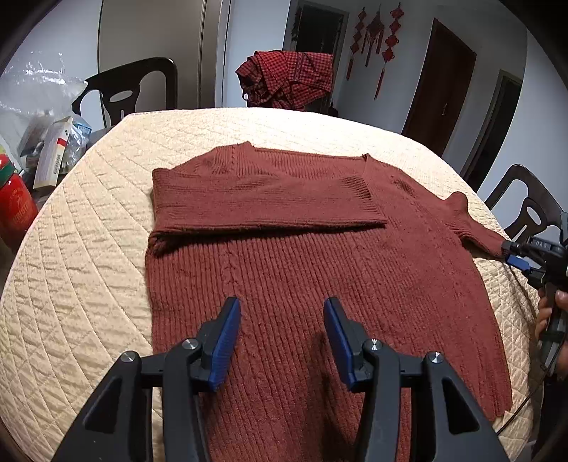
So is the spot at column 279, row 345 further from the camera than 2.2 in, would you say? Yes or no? yes
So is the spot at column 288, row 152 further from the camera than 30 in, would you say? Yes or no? no
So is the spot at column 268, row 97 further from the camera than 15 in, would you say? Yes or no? yes
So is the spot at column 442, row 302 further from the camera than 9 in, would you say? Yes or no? no
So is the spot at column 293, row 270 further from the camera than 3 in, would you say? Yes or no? yes
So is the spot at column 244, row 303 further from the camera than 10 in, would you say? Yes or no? no
